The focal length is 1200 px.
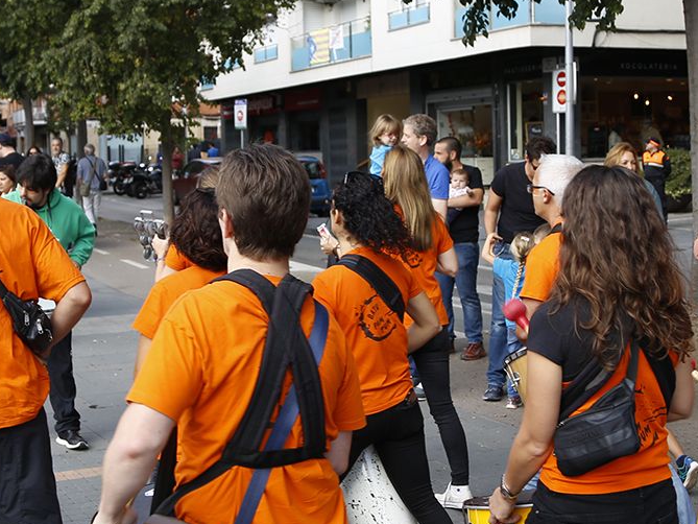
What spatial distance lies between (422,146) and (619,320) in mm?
4983

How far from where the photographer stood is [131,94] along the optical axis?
21.1 m

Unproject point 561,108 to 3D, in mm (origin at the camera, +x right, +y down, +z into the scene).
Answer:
(3998, -2915, 22856)

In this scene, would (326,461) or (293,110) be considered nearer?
(326,461)

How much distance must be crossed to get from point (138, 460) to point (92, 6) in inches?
742

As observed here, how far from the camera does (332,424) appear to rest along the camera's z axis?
2861 millimetres

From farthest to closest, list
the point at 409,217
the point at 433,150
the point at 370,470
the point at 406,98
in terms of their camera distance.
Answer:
the point at 406,98 → the point at 433,150 → the point at 409,217 → the point at 370,470

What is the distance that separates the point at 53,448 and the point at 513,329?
300 centimetres

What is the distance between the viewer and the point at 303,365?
267cm

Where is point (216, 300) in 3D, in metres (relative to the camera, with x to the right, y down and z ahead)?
(-0.29, 0.08, 2.62)

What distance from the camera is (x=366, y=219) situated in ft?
14.3

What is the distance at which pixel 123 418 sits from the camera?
2.53 meters

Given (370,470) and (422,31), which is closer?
(370,470)

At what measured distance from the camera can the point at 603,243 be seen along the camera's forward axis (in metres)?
2.99

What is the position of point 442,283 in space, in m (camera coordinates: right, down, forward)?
(0.77, 0.17, 10.10)

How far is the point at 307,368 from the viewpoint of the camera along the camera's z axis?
8.79 ft

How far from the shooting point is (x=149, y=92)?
833 inches

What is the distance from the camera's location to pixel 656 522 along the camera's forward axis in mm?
3032

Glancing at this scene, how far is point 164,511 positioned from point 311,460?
13.9 inches

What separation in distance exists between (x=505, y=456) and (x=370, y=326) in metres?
3.13

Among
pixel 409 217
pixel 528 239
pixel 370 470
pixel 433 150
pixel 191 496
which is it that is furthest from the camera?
pixel 433 150

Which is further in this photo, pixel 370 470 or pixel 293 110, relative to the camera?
pixel 293 110

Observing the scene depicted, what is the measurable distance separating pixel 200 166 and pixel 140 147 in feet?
101
